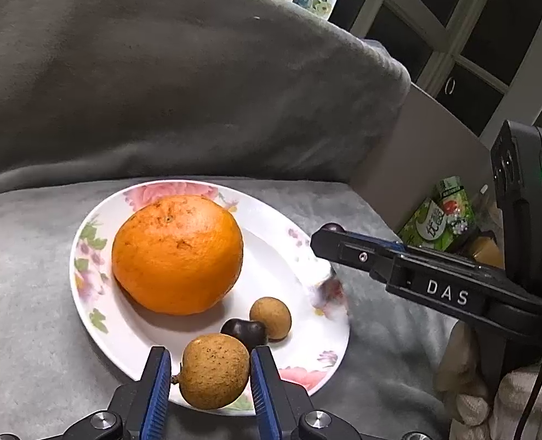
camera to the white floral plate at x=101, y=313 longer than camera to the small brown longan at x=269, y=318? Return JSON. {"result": false}
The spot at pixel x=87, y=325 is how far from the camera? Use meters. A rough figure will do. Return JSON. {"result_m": 0.13}
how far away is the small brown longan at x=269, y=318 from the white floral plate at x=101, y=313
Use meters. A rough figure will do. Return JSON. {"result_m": 0.10}
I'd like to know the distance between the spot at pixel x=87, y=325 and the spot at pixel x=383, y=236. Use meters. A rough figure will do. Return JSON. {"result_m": 0.35}
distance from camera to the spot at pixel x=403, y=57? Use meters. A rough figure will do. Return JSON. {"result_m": 1.53}
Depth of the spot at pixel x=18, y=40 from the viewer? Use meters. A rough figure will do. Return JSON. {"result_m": 0.15}
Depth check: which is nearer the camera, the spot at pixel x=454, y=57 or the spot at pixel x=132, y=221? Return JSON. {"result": "spot at pixel x=132, y=221"}
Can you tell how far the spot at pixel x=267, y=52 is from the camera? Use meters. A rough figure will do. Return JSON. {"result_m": 0.28}
